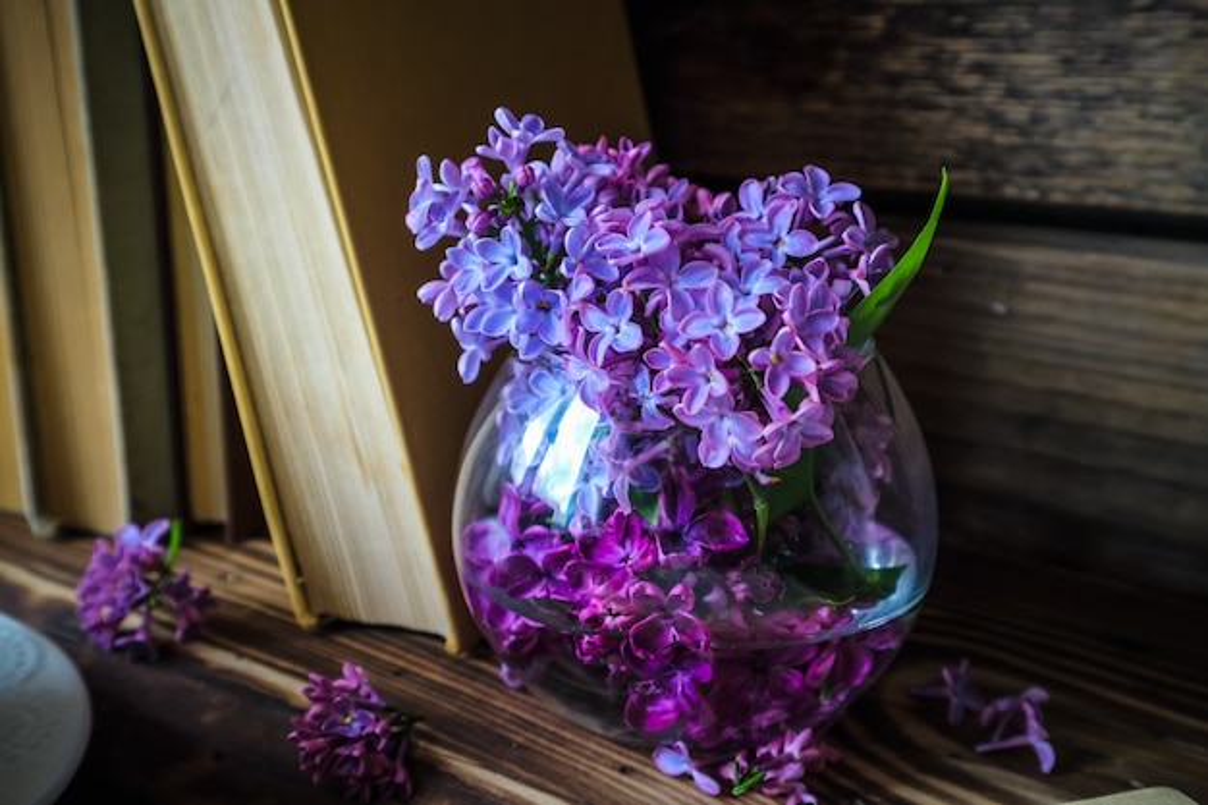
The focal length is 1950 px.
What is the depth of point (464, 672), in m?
0.53
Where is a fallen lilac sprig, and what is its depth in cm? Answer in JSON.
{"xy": [139, 589], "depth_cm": 54.6}
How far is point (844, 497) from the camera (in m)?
0.46
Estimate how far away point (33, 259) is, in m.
0.57
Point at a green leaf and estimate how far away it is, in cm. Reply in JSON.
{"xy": [896, 278], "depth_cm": 43.8}
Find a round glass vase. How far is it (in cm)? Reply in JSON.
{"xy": [689, 562], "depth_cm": 44.7}
